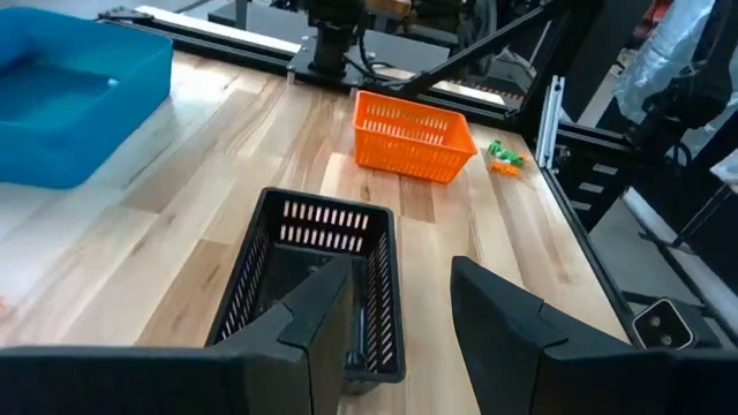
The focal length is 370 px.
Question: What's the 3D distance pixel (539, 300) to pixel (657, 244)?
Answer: 2699 mm

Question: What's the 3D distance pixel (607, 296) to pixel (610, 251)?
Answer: 1974 mm

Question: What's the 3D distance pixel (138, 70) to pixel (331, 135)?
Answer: 232 mm

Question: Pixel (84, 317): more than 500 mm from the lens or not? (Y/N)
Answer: N

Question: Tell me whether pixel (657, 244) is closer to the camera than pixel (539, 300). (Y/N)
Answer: N

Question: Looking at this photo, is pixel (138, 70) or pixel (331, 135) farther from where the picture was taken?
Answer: pixel (331, 135)

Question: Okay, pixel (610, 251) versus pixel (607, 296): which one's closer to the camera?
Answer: pixel (607, 296)

